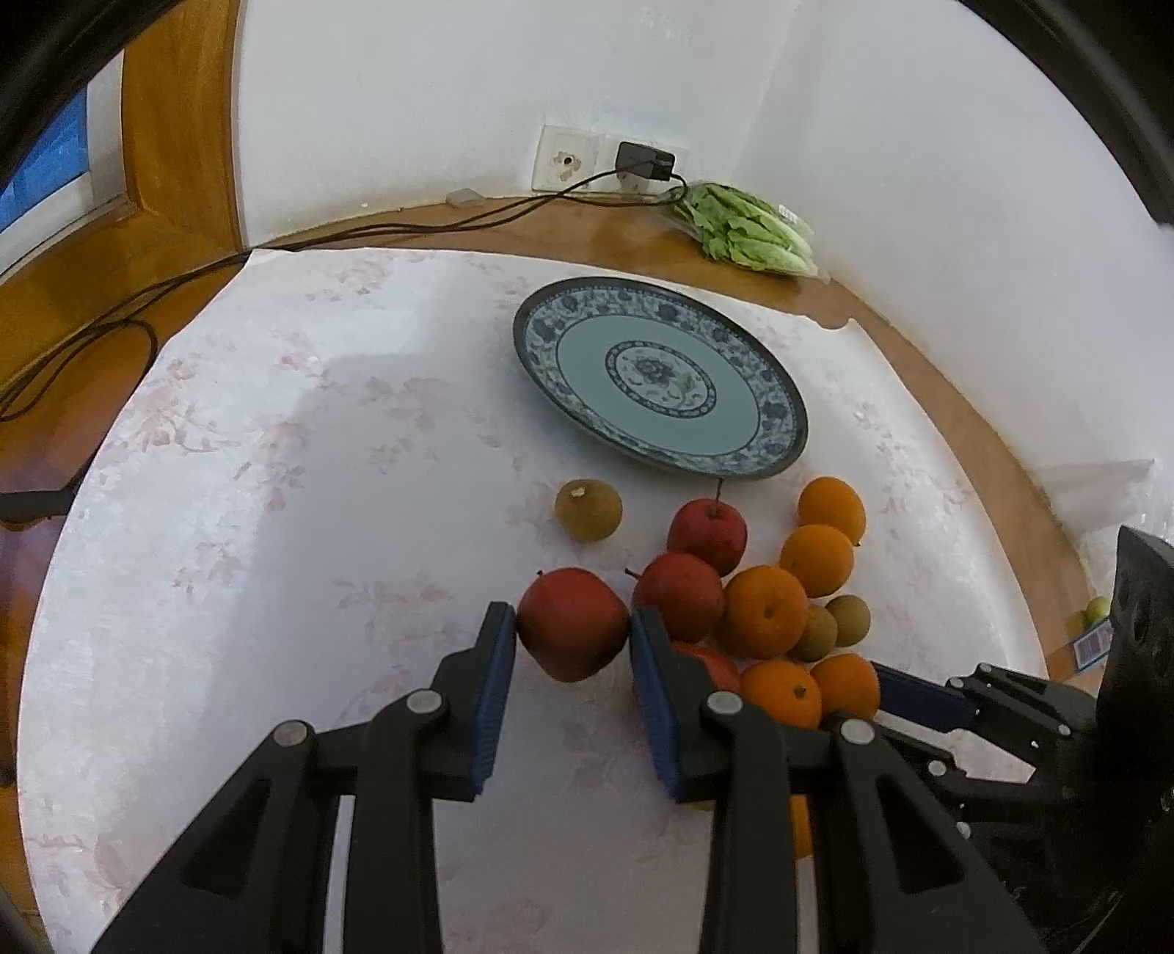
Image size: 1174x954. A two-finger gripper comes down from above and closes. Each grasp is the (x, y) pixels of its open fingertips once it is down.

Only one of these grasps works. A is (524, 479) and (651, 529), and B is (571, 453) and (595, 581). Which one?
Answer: A

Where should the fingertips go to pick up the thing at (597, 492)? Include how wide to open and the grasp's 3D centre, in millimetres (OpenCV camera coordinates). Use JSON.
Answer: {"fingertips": [[519, 527], [640, 511]], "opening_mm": 51, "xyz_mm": [6, 7, 176]}

